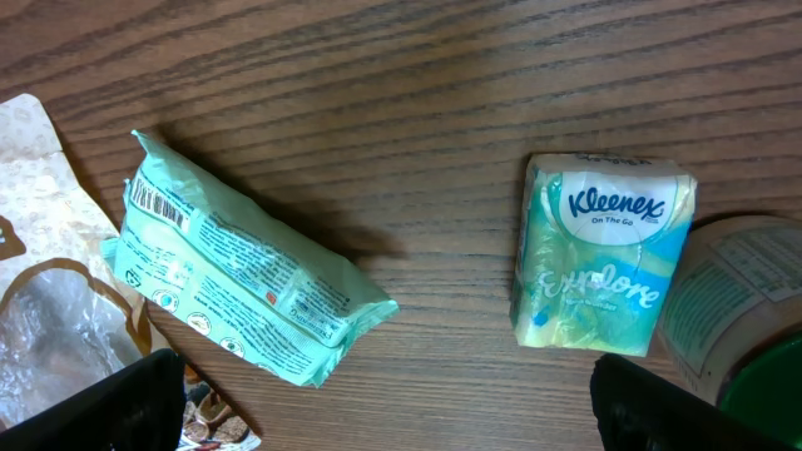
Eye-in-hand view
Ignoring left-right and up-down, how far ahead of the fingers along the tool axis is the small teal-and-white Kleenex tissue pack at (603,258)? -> The small teal-and-white Kleenex tissue pack at (603,258) is 5.2 cm ahead.
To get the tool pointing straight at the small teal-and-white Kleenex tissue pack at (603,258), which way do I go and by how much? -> Move 7.1 cm to the right and 0.2 cm up to align with the small teal-and-white Kleenex tissue pack at (603,258).
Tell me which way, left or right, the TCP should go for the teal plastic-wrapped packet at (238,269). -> Left, that's it.
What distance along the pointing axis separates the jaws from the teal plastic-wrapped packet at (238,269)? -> 7.1 cm or so.
